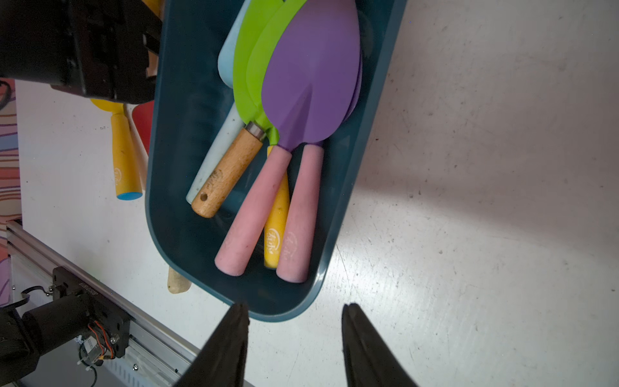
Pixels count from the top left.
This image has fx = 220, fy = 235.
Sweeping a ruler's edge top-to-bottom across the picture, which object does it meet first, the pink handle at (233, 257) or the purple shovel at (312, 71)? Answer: The purple shovel.
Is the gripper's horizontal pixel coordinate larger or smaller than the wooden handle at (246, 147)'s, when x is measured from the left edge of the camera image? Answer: Larger.
